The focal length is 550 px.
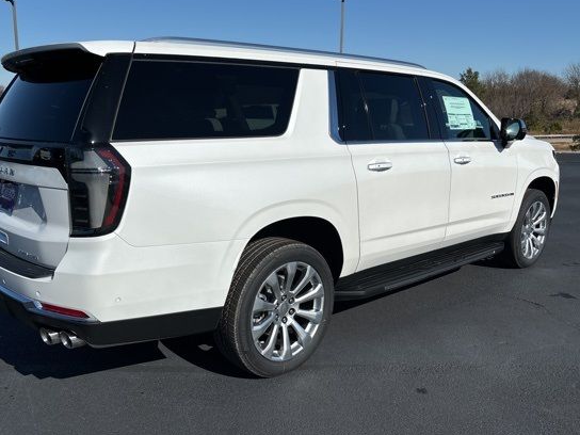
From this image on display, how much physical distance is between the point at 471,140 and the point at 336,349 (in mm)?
2197

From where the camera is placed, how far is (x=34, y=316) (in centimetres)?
271

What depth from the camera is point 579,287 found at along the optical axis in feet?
16.8

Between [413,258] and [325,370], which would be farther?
[413,258]

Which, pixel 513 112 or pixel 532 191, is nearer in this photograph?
pixel 532 191

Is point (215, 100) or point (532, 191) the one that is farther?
point (532, 191)

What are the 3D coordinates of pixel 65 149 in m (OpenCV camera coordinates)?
(-1.05, -0.32, 2.54)

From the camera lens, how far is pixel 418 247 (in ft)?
13.8

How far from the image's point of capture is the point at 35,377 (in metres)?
3.27

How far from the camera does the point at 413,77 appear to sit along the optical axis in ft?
14.4

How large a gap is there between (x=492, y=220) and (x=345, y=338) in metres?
1.93

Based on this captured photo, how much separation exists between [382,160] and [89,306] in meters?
2.13

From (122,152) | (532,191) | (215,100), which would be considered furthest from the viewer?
(532,191)

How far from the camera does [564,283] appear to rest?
5253 mm

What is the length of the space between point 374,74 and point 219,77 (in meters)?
1.43

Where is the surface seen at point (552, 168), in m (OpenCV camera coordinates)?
(2.69, -0.50, 5.71)

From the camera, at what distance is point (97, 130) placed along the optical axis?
2.55m

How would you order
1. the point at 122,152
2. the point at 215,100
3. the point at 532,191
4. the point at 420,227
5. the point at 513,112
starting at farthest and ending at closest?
1. the point at 513,112
2. the point at 532,191
3. the point at 420,227
4. the point at 215,100
5. the point at 122,152

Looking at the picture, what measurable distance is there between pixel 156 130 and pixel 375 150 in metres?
1.62

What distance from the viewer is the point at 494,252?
4986 mm

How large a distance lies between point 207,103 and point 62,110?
0.74 meters

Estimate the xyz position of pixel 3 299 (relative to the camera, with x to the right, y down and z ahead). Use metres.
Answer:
(-1.55, 0.44, 2.92)

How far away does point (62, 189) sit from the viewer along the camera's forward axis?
258 cm
